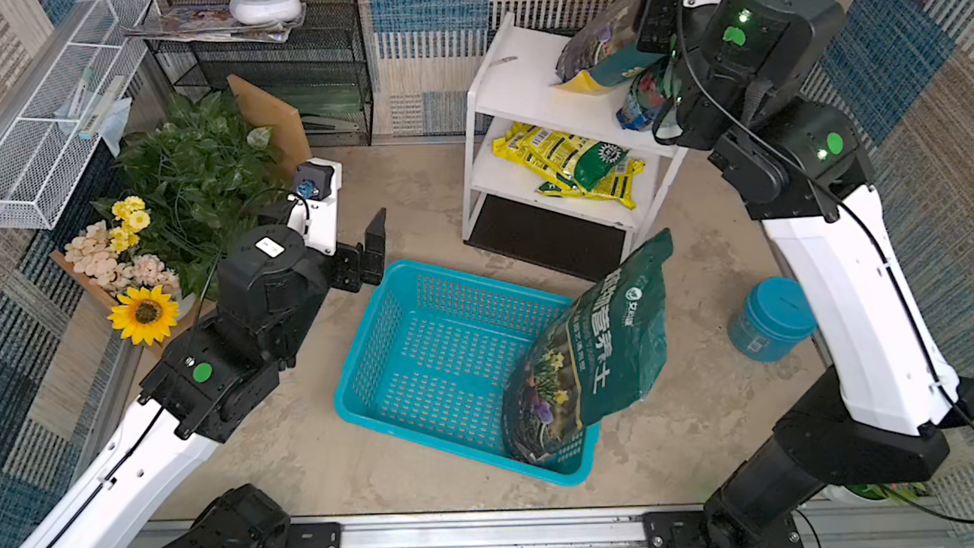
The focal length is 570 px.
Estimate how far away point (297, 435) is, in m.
0.854
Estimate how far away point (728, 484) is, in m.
0.649
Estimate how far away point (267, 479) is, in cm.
81.4
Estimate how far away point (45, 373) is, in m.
0.810
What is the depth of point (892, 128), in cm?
84.5
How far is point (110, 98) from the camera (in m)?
0.811
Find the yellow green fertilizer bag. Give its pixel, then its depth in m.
(552, 154), 0.886 m
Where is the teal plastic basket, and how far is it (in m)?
(429, 353), 0.928 m
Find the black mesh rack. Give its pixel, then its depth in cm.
(322, 70), 112.9 cm
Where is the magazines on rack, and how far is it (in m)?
(206, 22), 0.915 m
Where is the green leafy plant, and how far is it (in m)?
(198, 174), 0.838 m
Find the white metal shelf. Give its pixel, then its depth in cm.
(552, 174), 89.1 cm
